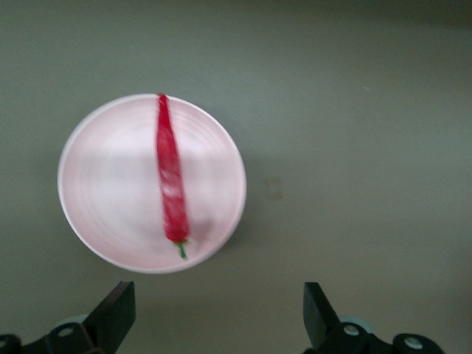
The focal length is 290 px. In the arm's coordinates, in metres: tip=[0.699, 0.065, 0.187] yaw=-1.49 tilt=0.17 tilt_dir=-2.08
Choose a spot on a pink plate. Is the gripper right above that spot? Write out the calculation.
Pink plate: pixel (96, 185)
Spot straight below the gripper: (207, 206)
Offset right in the image ≈ -0.123 m
Offset up in the image ≈ 0.030 m
Image right, in the arm's axes = (cos(yaw), sin(yaw)) = (cos(-1.49), sin(-1.49)) = (0.081, -0.997)
Image up, in the arm's axes = (-sin(yaw), cos(yaw)) = (0.997, 0.081)
Move = offset right · image right + offset up · image up = -0.123 · (0.081, -0.997) + 0.030 · (0.997, 0.081) = (0.020, 0.125) m
New position = tip + move = (0.699, 0.065) + (0.020, 0.125) = (0.719, 0.190) m
Distance to move = √(0.020² + 0.125²) = 0.127 m
Lined up (within 0.02 m)? 0.127 ≥ 0.02, so no
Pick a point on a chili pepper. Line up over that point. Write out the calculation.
Chili pepper: pixel (169, 178)
Spot straight below the gripper: (207, 206)
Offset right in the image ≈ -0.042 m
Offset up in the image ≈ 0.036 m
Image right, in the arm's axes = (cos(yaw), sin(yaw)) = (cos(-1.49), sin(-1.49)) = (0.081, -0.997)
Image up, in the arm's axes = (-sin(yaw), cos(yaw)) = (0.997, 0.081)
Move = offset right · image right + offset up · image up = -0.042 · (0.081, -0.997) + 0.036 · (0.997, 0.081) = (0.032, 0.045) m
New position = tip + move = (0.699, 0.065) + (0.032, 0.045) = (0.731, 0.110) m
Distance to move = √(0.032² + 0.045²) = 0.055 m
Lined up to begin with (within 0.02 m)? 0.055 ≥ 0.02, so no
